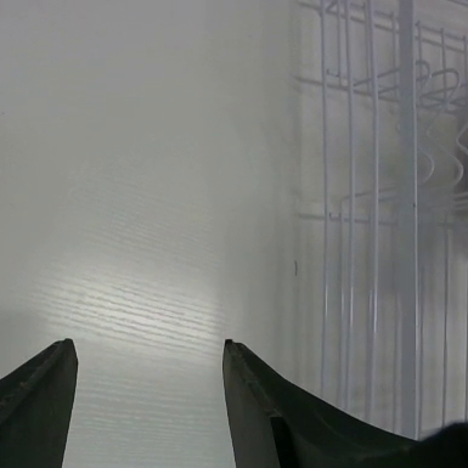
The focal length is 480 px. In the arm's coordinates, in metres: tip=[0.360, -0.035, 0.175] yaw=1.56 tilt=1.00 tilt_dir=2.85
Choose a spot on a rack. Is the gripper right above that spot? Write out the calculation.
Rack: pixel (433, 321)
Where the gripper would land: (52, 338)
Error right in the image ≈ 0.345 m
Error up in the image ≈ 0.011 m
Image right, in the arm's axes = (cos(yaw), sin(yaw)) = (cos(1.56), sin(1.56)) = (0.011, 1.000)
Image up, in the arm's axes = (-sin(yaw), cos(yaw)) = (-1.000, 0.011)
Move = error right × image right + error up × image up = 0.345 × (0.011, 1.000) + 0.011 × (-1.000, 0.011) = (-0.007, 0.345) m
New position = tip + move = (0.360, -0.035) + (-0.007, 0.345) = (0.353, 0.310) m
Distance to move = √((-0.007)² + 0.345²) = 0.345 m
Lined up (within 0.02 m)? 0.345 ≥ 0.02, so no
